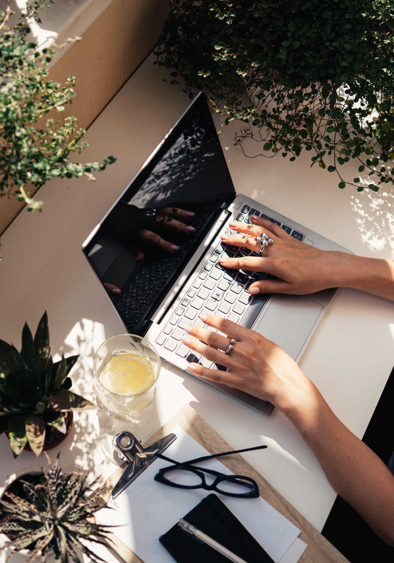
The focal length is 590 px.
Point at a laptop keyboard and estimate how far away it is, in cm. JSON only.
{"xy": [216, 293], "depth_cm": 86.6}
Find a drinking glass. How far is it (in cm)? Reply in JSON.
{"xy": [126, 373], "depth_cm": 78.3}
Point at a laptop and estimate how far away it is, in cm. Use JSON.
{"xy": [197, 254], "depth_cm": 88.9}
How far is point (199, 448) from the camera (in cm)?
76.0
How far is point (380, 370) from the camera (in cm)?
83.1
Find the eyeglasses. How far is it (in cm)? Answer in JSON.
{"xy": [199, 479], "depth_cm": 73.9}
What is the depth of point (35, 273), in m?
0.87
